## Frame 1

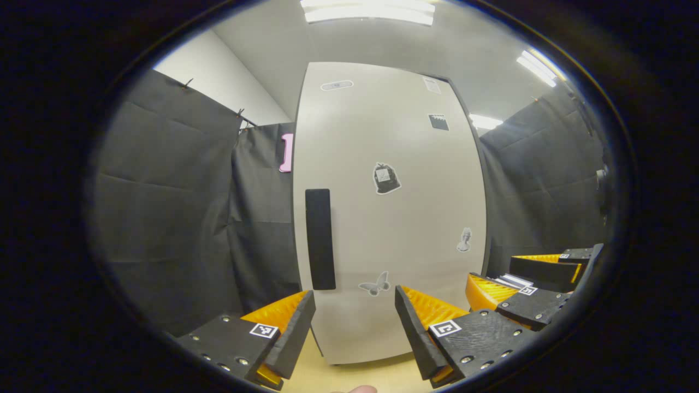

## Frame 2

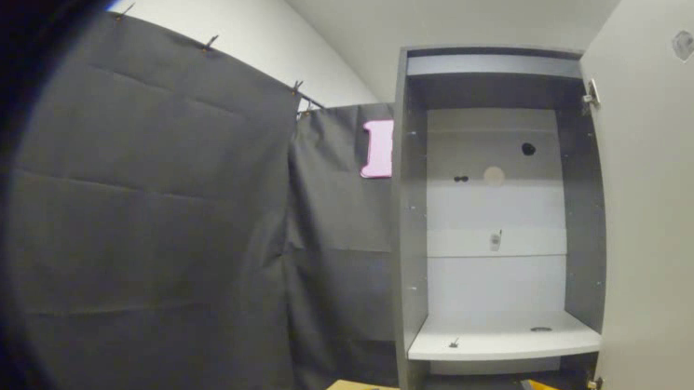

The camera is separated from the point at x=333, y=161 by 1329 millimeters.
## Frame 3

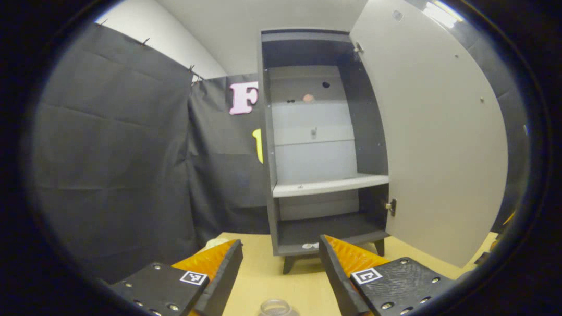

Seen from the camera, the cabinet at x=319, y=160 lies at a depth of 708 millimeters.
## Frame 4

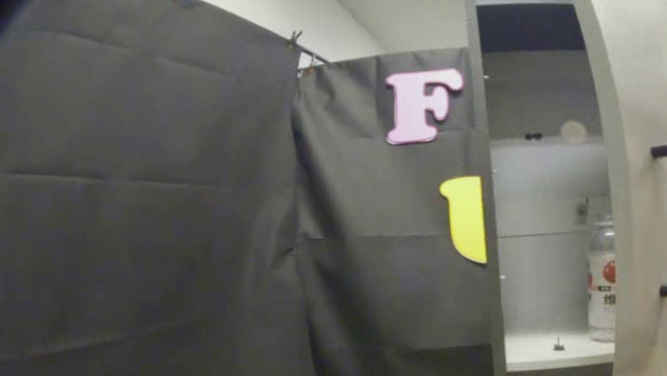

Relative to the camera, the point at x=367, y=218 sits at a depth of 1040 millimeters.
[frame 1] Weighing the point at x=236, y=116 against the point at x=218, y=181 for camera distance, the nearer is the point at x=218, y=181.
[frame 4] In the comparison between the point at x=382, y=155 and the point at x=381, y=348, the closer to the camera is the point at x=381, y=348.
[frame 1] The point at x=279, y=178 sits 1003 millimeters from the camera.
